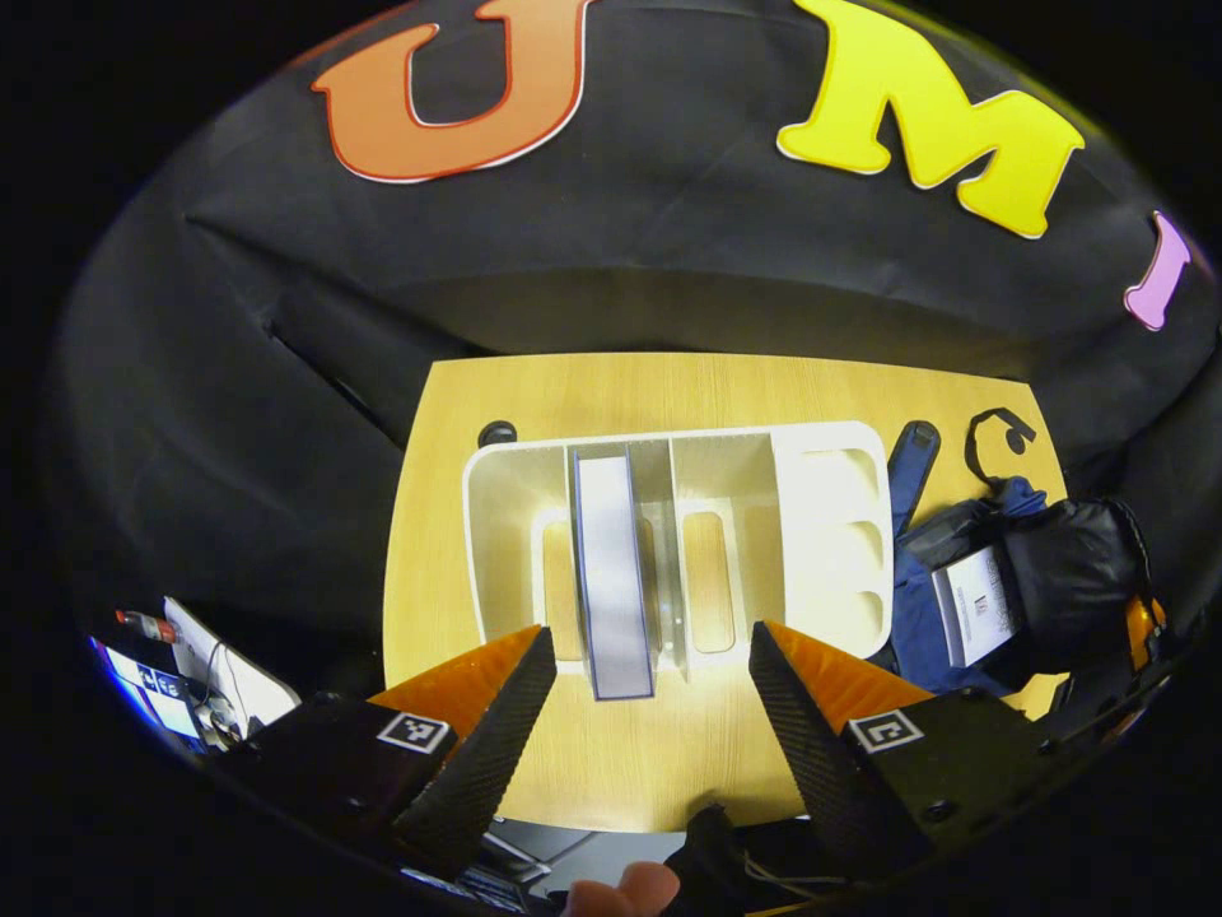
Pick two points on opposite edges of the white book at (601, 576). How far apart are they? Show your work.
True size: about 3.5 cm
Endpoints: (576, 579), (640, 572)
Apparent size = sqrt((640 - 576)^2 + (579 - 572)^2) = 64 px
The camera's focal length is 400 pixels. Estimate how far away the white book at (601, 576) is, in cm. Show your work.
Distance from the camera = focal length * true size / apparent size = 400 * 3.5 / 64 = 21.9 cm
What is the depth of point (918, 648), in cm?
36.9
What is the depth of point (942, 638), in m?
0.374
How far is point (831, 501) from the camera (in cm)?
29.9
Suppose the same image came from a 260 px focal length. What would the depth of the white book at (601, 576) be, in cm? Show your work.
Distance from the camera = focal length * true size / apparent size = 260 * 3.5 / 64 = 14.2 cm
